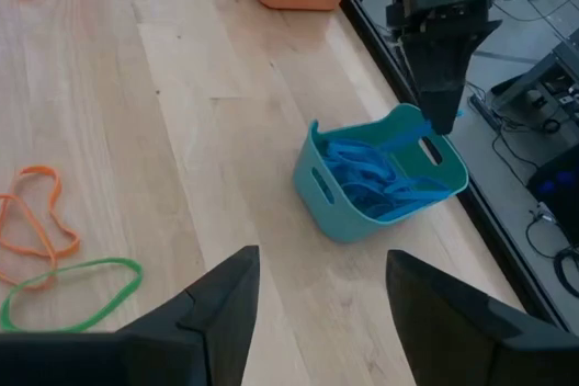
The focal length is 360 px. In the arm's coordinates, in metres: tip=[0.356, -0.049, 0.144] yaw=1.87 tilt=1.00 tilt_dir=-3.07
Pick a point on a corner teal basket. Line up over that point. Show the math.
Corner teal basket: pixel (342, 220)
Where the gripper would land: (231, 354)
Offset right in the picture ≈ 0.070 m
Offset up in the picture ≈ 0.095 m
Picture right, in the arm's axes = (cos(yaw), sin(yaw)) = (cos(1.87), sin(1.87)) = (-0.295, 0.956)
Picture up, in the arm's axes = (-sin(yaw), cos(yaw)) = (-0.956, -0.295)
Move = offset right · picture right + offset up · picture up = 0.070 · (-0.295, 0.956) + 0.095 · (-0.956, -0.295) = (-0.111, 0.039) m
Target = tip + move = (0.356, -0.049) + (-0.111, 0.039) = (0.245, -0.010) m
Length of the move = √((-0.111)² + 0.039²) = 0.118 m
Already lined up (within 0.02 m)? 0.118 ≥ 0.02, so no
